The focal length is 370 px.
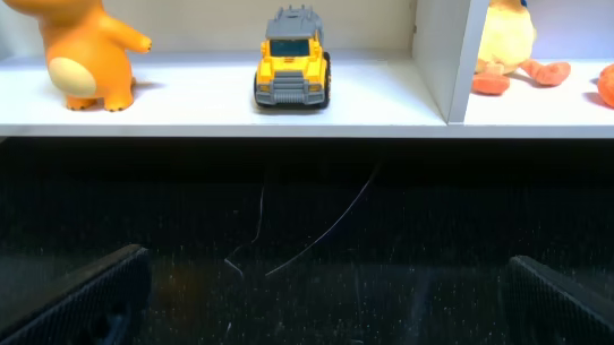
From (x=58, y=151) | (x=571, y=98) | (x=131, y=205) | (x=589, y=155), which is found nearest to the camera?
(x=571, y=98)

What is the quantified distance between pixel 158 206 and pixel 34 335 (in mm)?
321

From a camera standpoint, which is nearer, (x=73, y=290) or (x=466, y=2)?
(x=73, y=290)

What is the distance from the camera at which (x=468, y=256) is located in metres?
0.299

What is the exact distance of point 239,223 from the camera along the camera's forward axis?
34.1 cm

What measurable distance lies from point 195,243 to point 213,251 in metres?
0.021

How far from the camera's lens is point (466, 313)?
0.840 feet

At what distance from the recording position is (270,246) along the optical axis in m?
0.317

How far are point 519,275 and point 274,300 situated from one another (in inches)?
8.15

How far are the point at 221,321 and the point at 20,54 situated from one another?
19.07 inches

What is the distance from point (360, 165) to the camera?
0.410 meters

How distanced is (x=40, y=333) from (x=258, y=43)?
16.93 inches

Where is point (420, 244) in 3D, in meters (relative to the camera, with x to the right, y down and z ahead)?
(0.096, 0.061, 0.311)

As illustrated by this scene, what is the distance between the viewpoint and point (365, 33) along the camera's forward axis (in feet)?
1.416

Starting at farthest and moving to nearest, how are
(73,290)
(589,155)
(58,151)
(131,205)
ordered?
(58,151), (589,155), (131,205), (73,290)

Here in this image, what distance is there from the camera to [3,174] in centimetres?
41.9

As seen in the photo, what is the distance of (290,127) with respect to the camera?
11.76 inches

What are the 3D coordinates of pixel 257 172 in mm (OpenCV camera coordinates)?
(-54, 0, 407)

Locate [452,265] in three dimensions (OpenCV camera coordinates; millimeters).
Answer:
(115, 73, 292)

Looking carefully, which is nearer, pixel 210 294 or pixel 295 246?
pixel 210 294

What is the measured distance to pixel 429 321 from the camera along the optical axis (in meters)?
0.252

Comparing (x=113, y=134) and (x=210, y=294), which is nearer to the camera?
(x=210, y=294)

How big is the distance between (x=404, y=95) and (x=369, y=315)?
0.627ft
